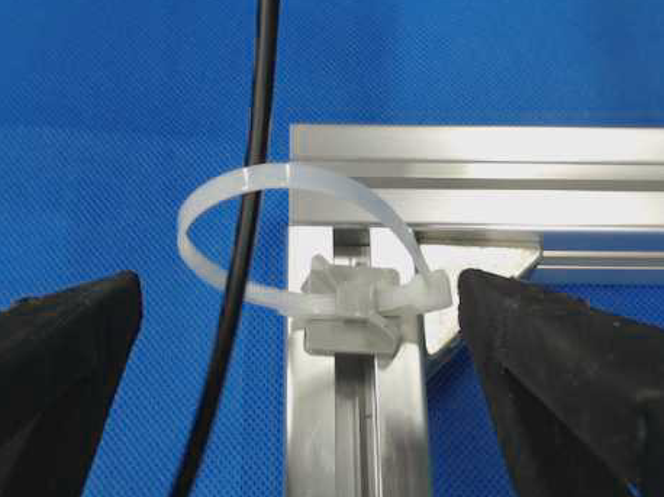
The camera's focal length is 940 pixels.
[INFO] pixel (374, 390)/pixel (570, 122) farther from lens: pixel (570, 122)
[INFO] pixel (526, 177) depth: 0.22 m
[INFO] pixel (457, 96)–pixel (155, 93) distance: 0.09 m
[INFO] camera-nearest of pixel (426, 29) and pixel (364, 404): pixel (364, 404)
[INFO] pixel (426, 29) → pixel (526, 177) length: 0.08 m
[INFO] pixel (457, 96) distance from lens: 0.27 m
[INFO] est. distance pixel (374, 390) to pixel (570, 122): 0.11 m
